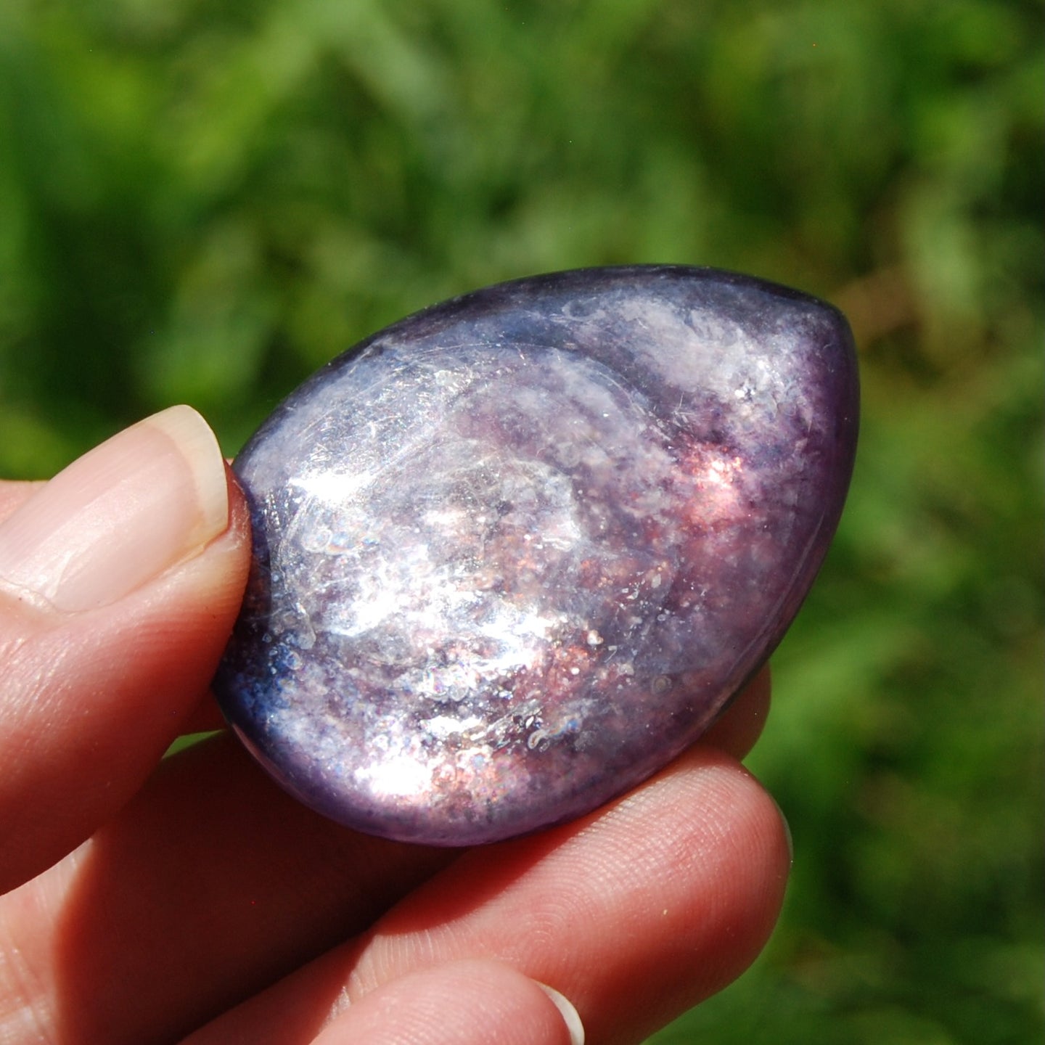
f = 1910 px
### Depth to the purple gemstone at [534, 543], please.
It's 13.4 centimetres away.

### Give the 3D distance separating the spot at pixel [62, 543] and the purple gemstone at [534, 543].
It comes to 3.2 centimetres.

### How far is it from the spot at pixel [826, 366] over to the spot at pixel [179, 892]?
~6.8 centimetres

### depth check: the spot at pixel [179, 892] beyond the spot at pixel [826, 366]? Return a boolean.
true

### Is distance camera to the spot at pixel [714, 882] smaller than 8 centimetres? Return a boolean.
false

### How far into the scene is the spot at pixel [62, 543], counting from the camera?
It's 12.9 centimetres away.

